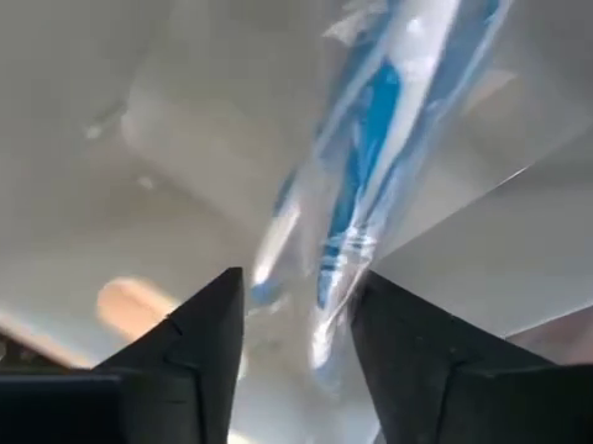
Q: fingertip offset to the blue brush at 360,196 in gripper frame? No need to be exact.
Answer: Right 0 inches; up 1 inch; back 0 inches
